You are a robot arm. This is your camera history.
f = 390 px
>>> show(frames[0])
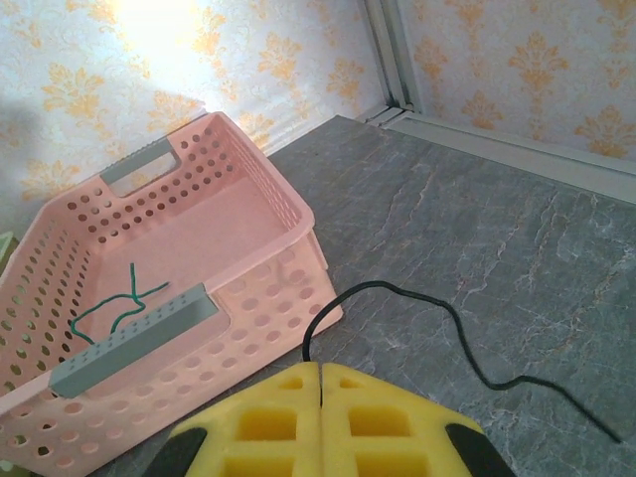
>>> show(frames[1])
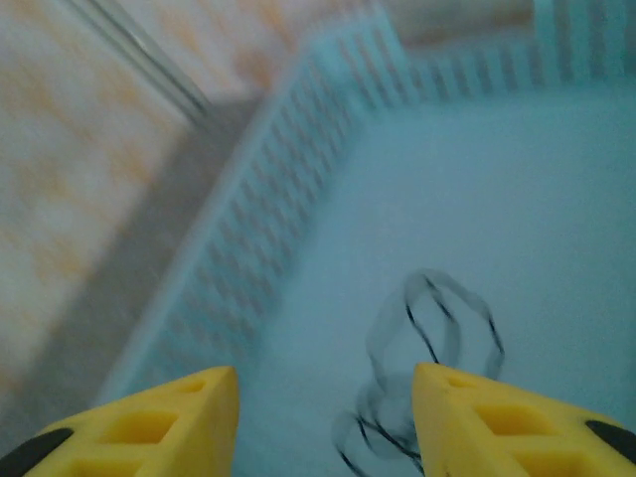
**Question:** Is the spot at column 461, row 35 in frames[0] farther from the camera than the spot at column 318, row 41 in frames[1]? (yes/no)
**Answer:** Yes.

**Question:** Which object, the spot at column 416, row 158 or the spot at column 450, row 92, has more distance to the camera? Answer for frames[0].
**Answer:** The spot at column 450, row 92.

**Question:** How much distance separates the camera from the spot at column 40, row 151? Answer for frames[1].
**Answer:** ~42.5cm.

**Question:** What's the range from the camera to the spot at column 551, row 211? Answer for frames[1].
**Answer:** ~20.4cm.

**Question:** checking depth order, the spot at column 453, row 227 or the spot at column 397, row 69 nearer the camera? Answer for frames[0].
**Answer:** The spot at column 453, row 227.

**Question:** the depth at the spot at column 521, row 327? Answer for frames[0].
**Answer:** ~20.3cm.

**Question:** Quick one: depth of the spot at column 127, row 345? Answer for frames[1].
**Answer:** ~34.8cm.

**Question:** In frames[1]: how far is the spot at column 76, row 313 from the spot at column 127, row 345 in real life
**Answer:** ~12.8cm.

